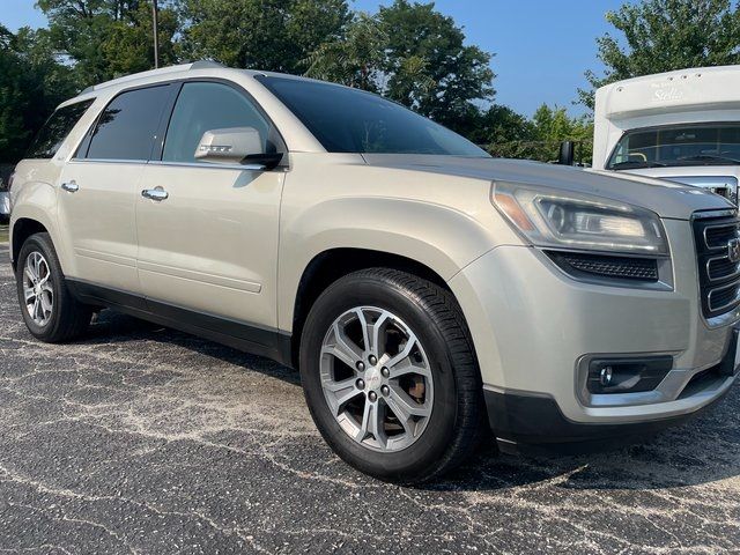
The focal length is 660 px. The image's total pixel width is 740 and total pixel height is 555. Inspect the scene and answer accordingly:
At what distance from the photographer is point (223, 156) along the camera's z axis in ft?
9.89

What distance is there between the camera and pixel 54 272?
4.60 metres

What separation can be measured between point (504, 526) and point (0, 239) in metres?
14.2

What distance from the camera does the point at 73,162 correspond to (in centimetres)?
443

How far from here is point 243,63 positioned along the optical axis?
1523 inches

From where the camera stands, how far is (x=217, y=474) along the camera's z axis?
9.13 ft

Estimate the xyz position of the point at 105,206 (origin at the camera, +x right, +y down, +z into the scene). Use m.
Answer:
(-1.60, -0.43, 4.02)

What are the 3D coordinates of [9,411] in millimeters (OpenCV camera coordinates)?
(-1901, 705, 3504)

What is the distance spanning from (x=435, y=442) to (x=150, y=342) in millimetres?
3084

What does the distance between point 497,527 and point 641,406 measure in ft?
2.19

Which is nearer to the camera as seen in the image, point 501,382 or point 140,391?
point 501,382

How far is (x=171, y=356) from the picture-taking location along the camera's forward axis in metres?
4.55

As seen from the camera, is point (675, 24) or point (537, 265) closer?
point (537, 265)

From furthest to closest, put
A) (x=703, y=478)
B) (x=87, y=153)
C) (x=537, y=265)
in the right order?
(x=87, y=153)
(x=703, y=478)
(x=537, y=265)

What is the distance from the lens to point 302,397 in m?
3.76

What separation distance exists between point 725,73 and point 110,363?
730 cm

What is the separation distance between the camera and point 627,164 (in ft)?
26.4

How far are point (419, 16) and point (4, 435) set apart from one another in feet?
144

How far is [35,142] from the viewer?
5.23 m

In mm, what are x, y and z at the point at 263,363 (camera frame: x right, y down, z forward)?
(-705, 568, 4375)

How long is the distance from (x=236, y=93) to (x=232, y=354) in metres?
1.87

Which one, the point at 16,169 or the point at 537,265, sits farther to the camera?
the point at 16,169

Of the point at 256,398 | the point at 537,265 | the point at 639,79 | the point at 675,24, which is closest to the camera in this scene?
the point at 537,265
